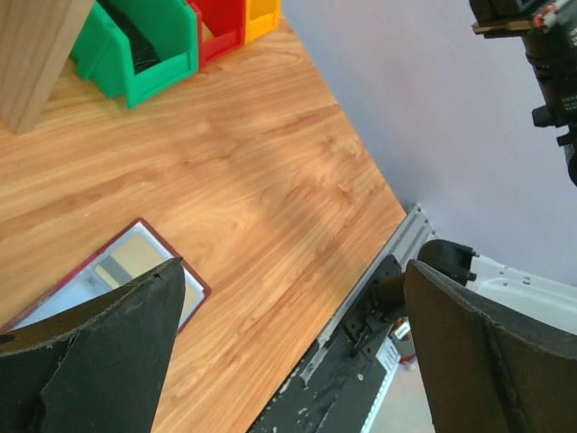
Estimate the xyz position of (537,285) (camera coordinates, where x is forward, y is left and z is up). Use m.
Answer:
(0.460, -0.302, -0.083)

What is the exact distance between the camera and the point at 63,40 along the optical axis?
261 millimetres

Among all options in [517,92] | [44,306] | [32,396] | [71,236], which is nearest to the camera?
[32,396]

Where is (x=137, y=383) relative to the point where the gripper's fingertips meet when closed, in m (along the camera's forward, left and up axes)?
(-0.045, 0.042, -0.026)

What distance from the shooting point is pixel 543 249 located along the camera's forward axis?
0.728 m

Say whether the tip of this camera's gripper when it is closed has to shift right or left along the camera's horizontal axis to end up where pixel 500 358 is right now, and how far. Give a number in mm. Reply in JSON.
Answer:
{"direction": "right", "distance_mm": 41}

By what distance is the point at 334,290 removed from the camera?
540 mm

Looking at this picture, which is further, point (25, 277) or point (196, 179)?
point (196, 179)

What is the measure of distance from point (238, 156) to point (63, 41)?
26.6 cm

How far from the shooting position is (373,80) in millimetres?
764

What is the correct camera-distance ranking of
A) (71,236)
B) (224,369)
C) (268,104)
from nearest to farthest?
1. (71,236)
2. (224,369)
3. (268,104)

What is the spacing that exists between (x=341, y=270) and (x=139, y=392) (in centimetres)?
47.8

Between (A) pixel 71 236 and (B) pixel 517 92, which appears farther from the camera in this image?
(B) pixel 517 92

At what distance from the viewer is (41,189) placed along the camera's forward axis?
0.331m

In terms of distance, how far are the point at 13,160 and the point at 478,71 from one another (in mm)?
683

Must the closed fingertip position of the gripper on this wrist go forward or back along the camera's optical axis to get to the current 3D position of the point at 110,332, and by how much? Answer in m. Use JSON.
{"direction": "back", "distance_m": 0.060}

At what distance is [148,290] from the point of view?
11.1 cm

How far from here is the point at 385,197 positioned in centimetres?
74.7

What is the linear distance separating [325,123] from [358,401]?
0.454 metres

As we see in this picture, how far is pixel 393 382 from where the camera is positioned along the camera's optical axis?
54.1 cm

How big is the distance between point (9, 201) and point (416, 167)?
2.252 ft

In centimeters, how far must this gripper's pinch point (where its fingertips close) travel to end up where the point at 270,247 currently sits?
33.8

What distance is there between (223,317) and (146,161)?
181 mm

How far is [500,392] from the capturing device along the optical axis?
0.077 metres

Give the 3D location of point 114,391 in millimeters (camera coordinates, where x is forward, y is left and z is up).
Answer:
(91, 41, -41)

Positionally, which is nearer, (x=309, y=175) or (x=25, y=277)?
(x=25, y=277)

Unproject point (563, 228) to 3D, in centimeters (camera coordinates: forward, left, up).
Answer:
(69.5, -50.3, -2.2)
